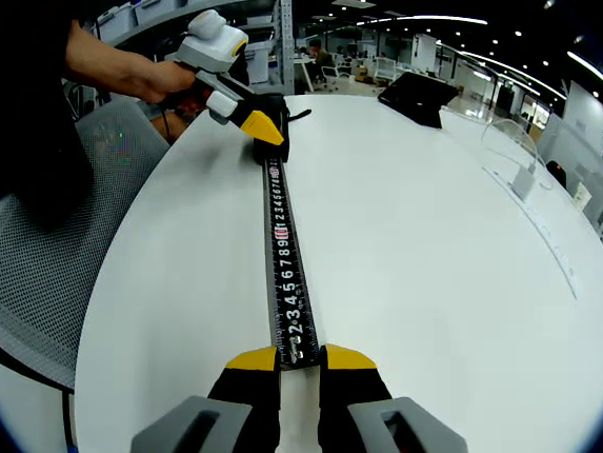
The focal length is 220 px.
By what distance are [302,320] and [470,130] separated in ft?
2.368

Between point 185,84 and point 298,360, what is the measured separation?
0.285 metres

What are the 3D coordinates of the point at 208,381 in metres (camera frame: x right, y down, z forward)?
(-0.058, 0.095, 0.105)

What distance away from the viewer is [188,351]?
118mm

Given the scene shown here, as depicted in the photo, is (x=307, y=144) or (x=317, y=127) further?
(x=317, y=127)

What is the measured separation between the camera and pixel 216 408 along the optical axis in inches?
1.87

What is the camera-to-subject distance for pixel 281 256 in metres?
0.158

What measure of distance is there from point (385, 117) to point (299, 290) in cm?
46.1

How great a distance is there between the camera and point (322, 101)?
51.7 cm

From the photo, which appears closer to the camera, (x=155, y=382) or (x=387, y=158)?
(x=155, y=382)

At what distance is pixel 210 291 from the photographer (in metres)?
0.152

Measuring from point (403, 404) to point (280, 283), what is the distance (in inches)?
4.13

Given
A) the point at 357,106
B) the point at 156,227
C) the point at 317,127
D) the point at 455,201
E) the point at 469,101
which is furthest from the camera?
the point at 469,101

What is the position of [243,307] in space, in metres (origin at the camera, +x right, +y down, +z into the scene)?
(-0.040, 0.055, 0.144)

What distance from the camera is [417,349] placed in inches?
4.64

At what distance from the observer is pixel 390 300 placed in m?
0.145

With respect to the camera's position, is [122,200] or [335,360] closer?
[335,360]

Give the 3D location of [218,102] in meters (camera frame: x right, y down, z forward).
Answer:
(-0.089, -0.135, 0.203)

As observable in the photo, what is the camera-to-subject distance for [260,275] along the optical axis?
0.162m

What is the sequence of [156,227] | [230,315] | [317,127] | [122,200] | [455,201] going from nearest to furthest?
[230,315] → [156,227] → [455,201] → [122,200] → [317,127]

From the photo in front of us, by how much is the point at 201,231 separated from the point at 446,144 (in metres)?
0.451

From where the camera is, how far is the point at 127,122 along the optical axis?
26.7 cm

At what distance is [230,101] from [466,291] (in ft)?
0.966
